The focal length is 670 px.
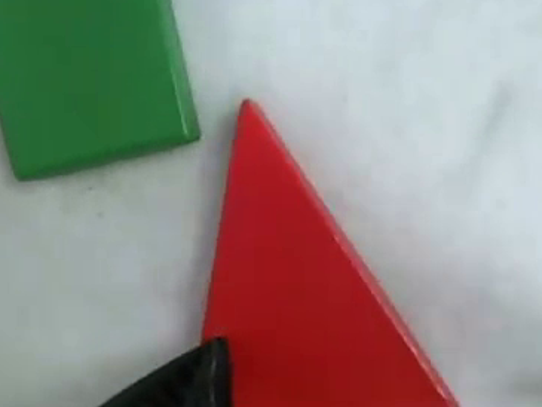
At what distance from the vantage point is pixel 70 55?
0.455 feet

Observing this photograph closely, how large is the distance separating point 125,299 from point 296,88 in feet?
0.197

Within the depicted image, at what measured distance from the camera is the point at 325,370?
138 mm

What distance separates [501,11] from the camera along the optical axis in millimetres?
137

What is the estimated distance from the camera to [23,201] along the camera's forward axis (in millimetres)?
152

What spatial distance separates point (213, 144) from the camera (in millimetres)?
146

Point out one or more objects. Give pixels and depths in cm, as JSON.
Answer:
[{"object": "red triangle", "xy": [297, 333], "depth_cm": 13.8}]

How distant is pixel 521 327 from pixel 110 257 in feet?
0.297

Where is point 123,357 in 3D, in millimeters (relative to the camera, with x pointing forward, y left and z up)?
(152, 34, -35)

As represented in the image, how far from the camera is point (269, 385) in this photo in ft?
0.459

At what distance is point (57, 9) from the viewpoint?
138mm

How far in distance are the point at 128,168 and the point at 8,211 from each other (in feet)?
0.099

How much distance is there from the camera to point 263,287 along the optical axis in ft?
0.455

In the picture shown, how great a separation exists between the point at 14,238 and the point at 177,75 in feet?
0.178

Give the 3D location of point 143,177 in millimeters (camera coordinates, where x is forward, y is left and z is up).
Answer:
(148, 28, 6)
